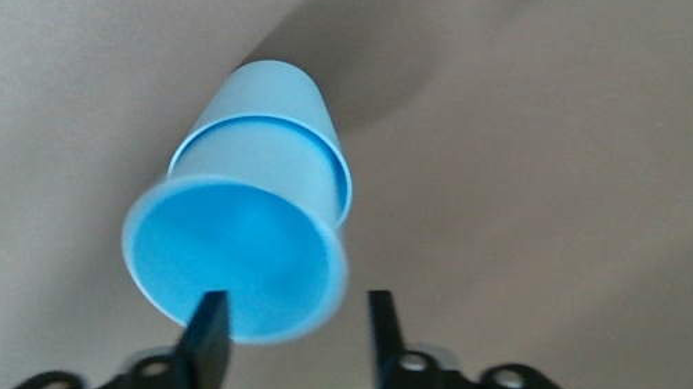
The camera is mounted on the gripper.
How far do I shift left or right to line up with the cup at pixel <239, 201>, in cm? 2.6 cm to the left.
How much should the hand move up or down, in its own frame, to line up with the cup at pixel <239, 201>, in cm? 2.2 cm up.
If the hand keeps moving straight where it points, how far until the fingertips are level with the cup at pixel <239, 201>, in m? 0.050 m.
